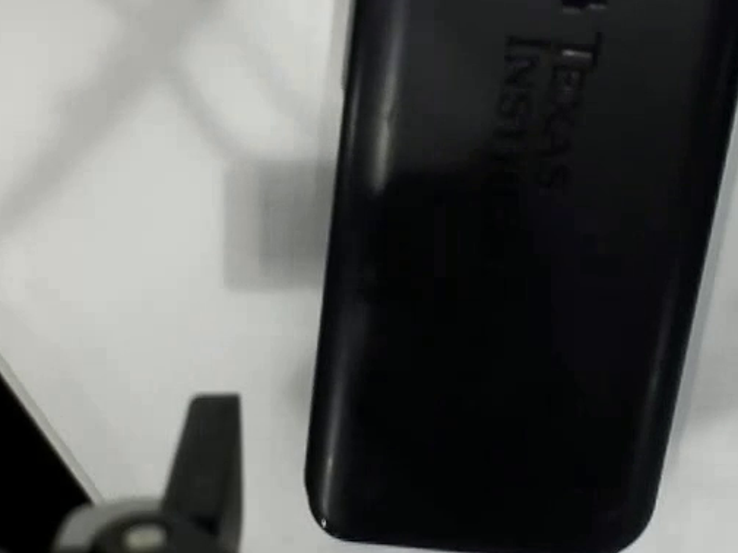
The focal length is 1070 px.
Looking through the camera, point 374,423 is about 24.6 centimeters away.
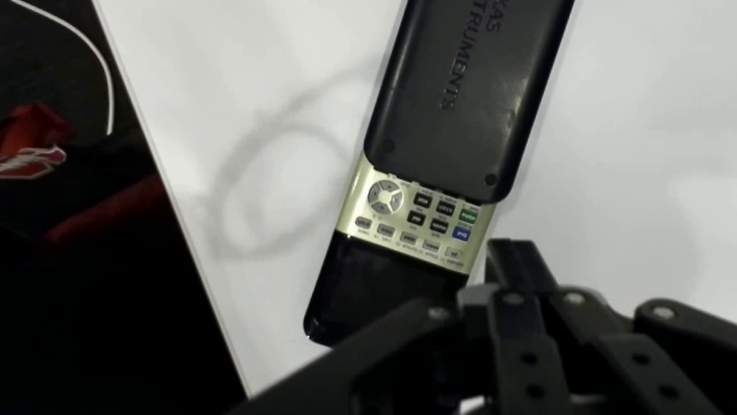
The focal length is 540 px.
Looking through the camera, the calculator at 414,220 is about 28.9 centimeters away.
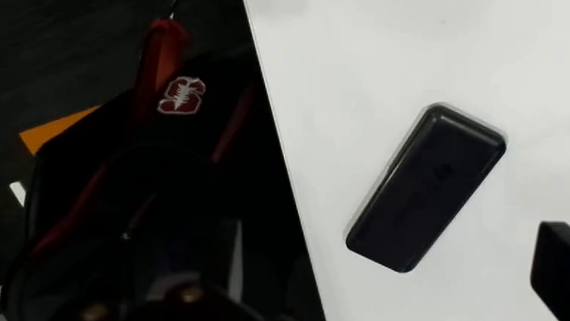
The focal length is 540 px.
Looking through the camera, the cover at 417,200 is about 56.2 centimeters away.
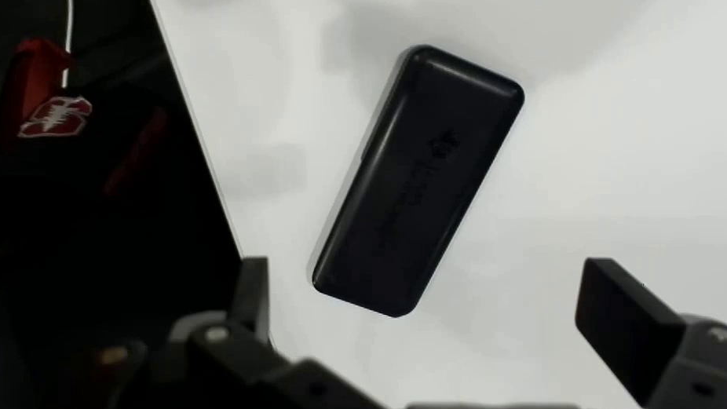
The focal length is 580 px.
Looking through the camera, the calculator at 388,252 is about 42.4 centimeters away.
